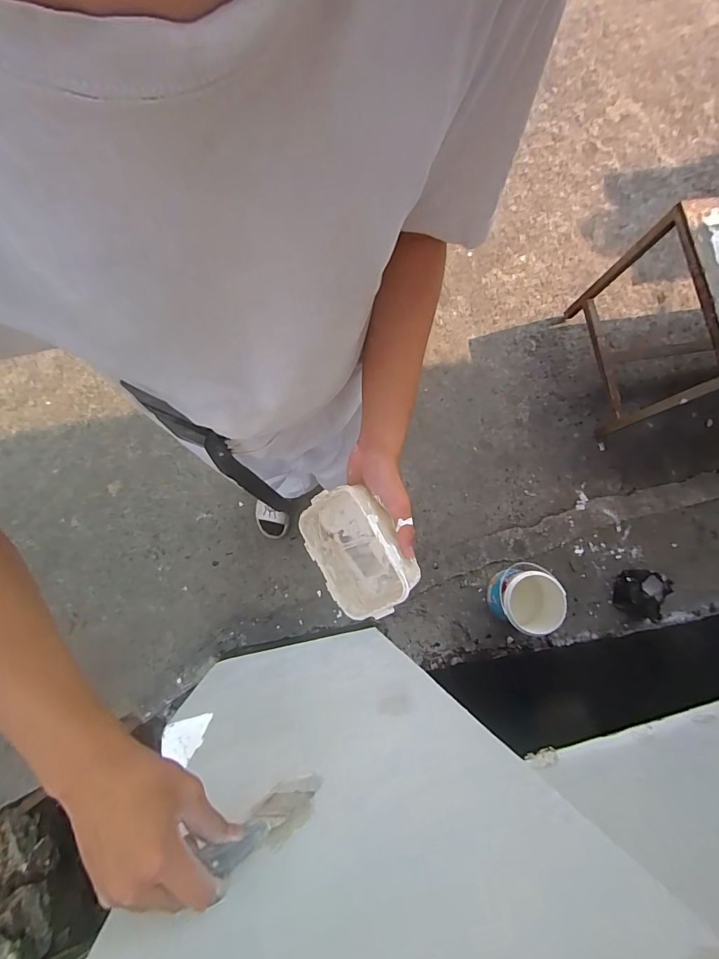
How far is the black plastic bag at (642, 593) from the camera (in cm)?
141.1
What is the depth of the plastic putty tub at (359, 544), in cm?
48.3
